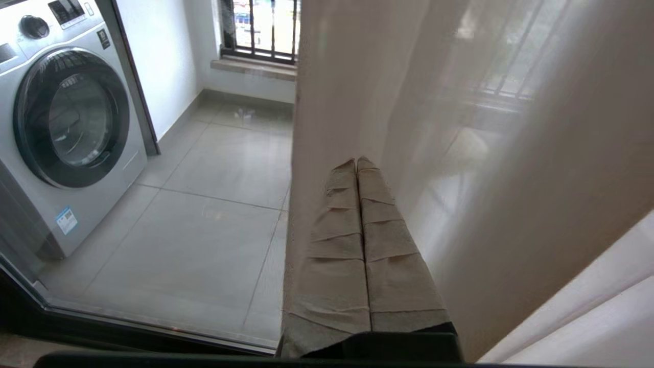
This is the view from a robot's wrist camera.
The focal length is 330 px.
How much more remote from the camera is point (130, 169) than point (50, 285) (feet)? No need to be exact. 1
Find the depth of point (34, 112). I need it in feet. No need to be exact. 3
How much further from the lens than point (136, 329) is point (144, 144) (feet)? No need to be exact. 2
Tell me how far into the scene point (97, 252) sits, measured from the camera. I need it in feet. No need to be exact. 4
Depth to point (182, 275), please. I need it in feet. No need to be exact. 4
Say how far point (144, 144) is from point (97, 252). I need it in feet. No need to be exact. 2
